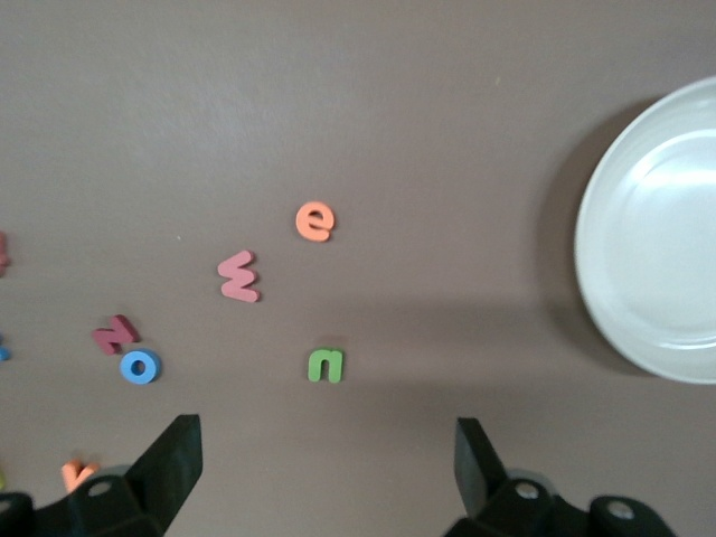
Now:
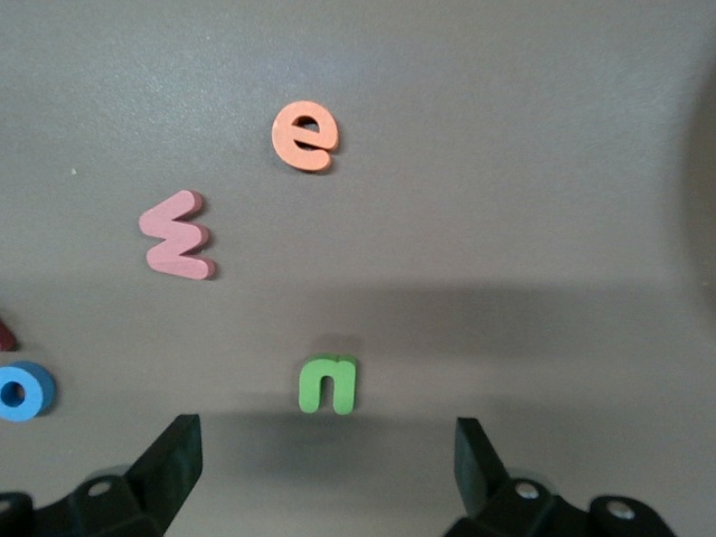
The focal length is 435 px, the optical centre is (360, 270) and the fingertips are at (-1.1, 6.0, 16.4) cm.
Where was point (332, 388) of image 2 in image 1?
[328, 367]
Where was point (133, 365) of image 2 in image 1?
[209, 352]
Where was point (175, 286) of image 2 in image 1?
[236, 306]
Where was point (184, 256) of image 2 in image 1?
[242, 288]
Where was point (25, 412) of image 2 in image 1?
[144, 379]
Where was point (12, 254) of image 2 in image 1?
[140, 285]
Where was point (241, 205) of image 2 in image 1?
[276, 259]
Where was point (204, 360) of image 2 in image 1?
[251, 350]
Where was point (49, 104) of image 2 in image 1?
[164, 197]
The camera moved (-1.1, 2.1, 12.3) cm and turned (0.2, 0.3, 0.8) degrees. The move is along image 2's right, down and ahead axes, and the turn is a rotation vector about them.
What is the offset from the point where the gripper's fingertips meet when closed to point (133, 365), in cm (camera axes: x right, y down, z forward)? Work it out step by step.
Same point in image 1: (209, 352)
Lens distortion: small
Corrected for the turn = (209, 352) rotated by (-0.2, -0.3, -0.8) degrees = (208, 356)
Parallax in x = 208 − 133 = 75 px
Pixels from centre = 208 − 360 = -152 px
Depth = (focal length × move right − pixels from centre × move ahead) ÷ parallax = (435 × (-1.1) − (-152) × 12.3) ÷ 75 = (-478.5 − (-1869.6)) ÷ 75 = 1391.1 ÷ 75 = 18.5 cm
Right of the camera ≈ -9.8 cm
Down from the camera ≈ 4.1 cm
From the fingertips = (right, down, depth) − fingertips = (-9.8, 4.1, 18.5) − (-1.1, 6.0, 16.4) = (-8.7, -1.9, 2.1) cm
Would closing now pinch that exact spot? no
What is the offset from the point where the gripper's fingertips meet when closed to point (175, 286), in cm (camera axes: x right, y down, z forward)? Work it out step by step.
Same point in image 1: (236, 306)
Lens distortion: small
Corrected for the turn = (236, 306) rotated by (-0.2, -0.3, -0.8) degrees = (234, 309)
Parallax in x = 234 − 175 = 59 px
Pixels from centre = 234 − 360 = -126 px
Depth = (focal length × move right − pixels from centre × move ahead) ÷ parallax = (435 × (-1.1) − (-126) × 12.3) ÷ 59 = (-478.5 − (-1549.8)) ÷ 59 = 1071.3 ÷ 59 = 18.2 cm
Right of the camera = (x − centre x) × depth ÷ focal length = (175 − 360) × 18.2 ÷ 435 = -7.7 cm
Down from the camera = (y − centre y) × depth ÷ focal length = (286 − 270) × 18.2 ÷ 435 = 0.7 cm
From the fingertips = (right, down, depth) − fingertips = (-7.7, 0.7, 18.2) − (-1.1, 6.0, 16.4) = (-6.6, -5.3, 1.8) cm
Would closing now pinch that exact spot? no
